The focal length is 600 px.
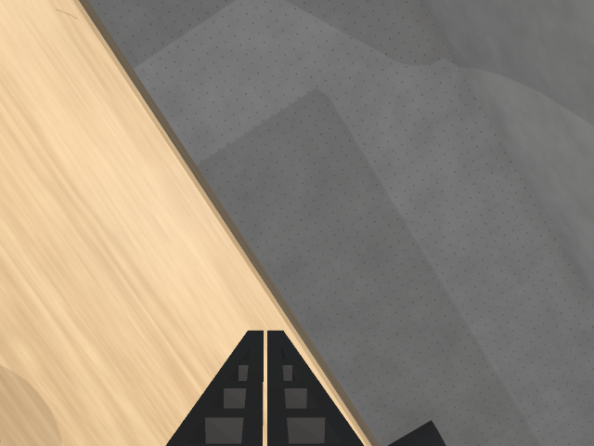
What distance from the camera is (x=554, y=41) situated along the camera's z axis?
598 mm

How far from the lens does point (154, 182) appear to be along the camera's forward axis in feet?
0.959

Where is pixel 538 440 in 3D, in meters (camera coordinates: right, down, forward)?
(0.397, 0.358, 0.995)

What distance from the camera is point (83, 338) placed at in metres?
0.304

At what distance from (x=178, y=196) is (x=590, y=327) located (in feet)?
2.863

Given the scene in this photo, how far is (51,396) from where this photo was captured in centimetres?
30.8

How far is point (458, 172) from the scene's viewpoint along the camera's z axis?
3.014 feet

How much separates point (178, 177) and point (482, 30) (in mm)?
572

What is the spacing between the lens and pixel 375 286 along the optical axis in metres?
0.942

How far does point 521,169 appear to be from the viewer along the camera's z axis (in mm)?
904

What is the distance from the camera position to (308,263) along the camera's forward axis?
0.932 m

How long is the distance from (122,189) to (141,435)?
0.131 meters

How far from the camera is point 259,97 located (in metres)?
0.888

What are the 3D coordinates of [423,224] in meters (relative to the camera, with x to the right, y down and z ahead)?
(0.195, 0.002, 0.929)

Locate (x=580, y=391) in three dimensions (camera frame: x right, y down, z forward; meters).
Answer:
(0.459, 0.273, 0.984)

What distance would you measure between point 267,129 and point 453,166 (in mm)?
288
